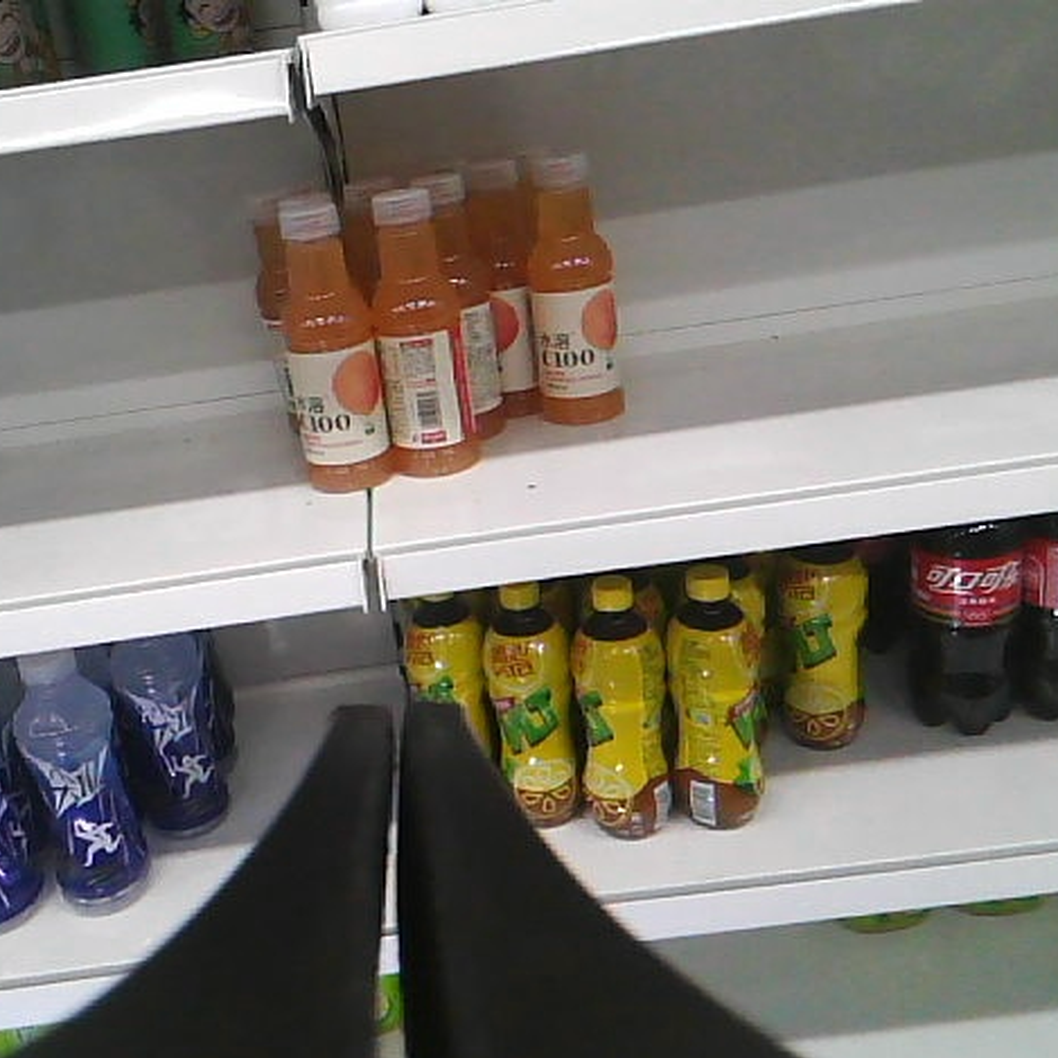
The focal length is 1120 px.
> If you number the objects in this photo along a horizontal line so that the coke gets a larger number than the bottle at pixel (571, 265), do you start counting from the right or left?
(A) left
(B) right
A
> Name the side of the coke where the bottle at pixel (571, 265) is, right or left.
(A) right
(B) left
B
